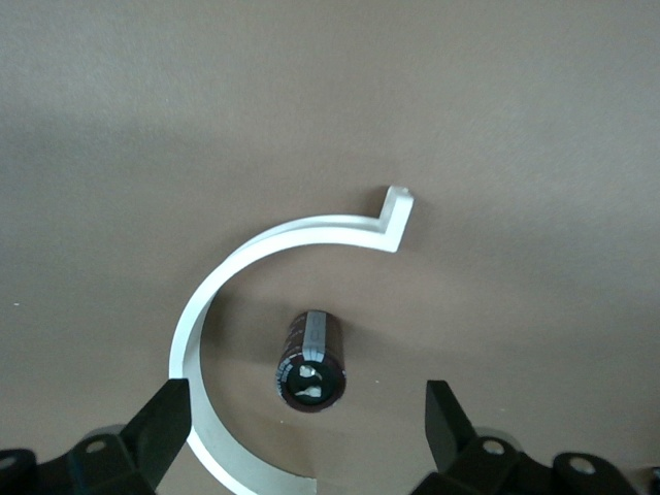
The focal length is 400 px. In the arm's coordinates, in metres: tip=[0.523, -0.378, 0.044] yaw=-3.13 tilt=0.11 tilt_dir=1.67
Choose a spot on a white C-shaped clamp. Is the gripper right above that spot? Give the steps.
White C-shaped clamp: at (246, 258)
Going straight down, the gripper lands at: (308, 400)
Error right in the picture ≈ -0.025 m
Error up in the picture ≈ 0.056 m
Picture right, in the arm's axes = (cos(yaw), sin(yaw)) = (cos(-3.13), sin(-3.13)) = (-1.000, -0.012)
Picture up, in the arm's axes = (-sin(yaw), cos(yaw)) = (0.012, -1.000)
Move = error right × picture right + error up × picture up = -0.025 × (-1.000, -0.012) + 0.056 × (0.012, -1.000) = (0.026, -0.056) m
Goal = tip + move = (0.523, -0.378) + (0.026, -0.056) = (0.549, -0.434) m
Distance to move = √(0.026² + (-0.056)²) = 0.062 m
Lined up (within 0.02 m)? 0.062 ≥ 0.02, so no
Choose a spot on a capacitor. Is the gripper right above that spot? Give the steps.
Capacitor: at (309, 360)
Going straight down, the gripper lands at: (308, 400)
Error right in the picture ≈ 0.002 m
Error up in the picture ≈ 0.018 m
Picture right, in the arm's axes = (cos(yaw), sin(yaw)) = (cos(-3.13), sin(-3.13)) = (-1.000, -0.012)
Picture up, in the arm's axes = (-sin(yaw), cos(yaw)) = (0.012, -1.000)
Move = error right × picture right + error up × picture up = 0.002 × (-1.000, -0.012) + 0.018 × (0.012, -1.000) = (-0.002, -0.018) m
Goal = tip + move = (0.523, -0.378) + (-0.002, -0.018) = (0.521, -0.396) m
Distance to move = √((-0.002)² + (-0.018)²) = 0.018 m
Lined up (within 0.02 m)? 0.018 < 0.02, so yes
